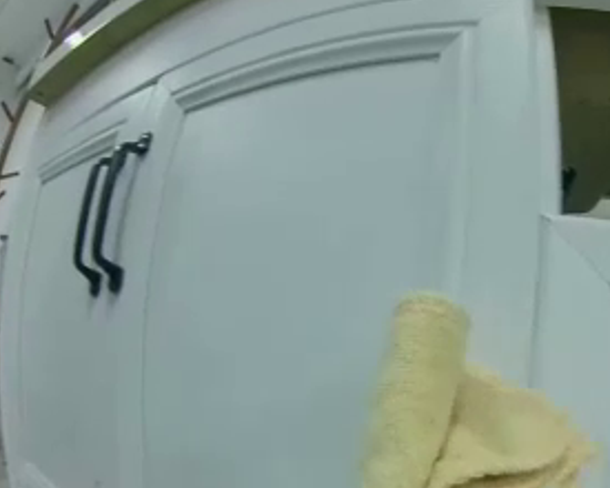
depth at the point at (544,171): 12.8cm.
the point at (560,389) distance from lens: 9.7cm.
the point at (473,225) range from camera: 13.7cm.
the point at (362,356) distance from lens: 14.8cm.
point-to-point distance the point at (362,356)–the point at (544,171): 12.0cm.
